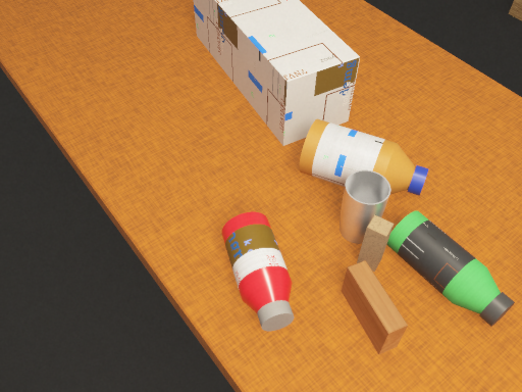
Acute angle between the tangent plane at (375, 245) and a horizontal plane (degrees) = 90
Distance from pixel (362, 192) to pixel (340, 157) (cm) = 4.3
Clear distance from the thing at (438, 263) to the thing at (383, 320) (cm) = 4.6
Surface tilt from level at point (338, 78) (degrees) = 90
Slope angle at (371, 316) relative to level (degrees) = 89
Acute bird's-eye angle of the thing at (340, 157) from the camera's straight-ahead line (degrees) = 67
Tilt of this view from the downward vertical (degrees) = 39
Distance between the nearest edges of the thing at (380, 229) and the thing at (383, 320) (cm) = 2.1
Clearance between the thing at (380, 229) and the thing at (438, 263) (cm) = 0.8
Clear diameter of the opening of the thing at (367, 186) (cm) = 4.1
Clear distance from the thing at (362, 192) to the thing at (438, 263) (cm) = 1.7
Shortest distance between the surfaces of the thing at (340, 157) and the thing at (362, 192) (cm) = 1.3
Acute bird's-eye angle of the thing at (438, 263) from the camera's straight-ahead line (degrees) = 39
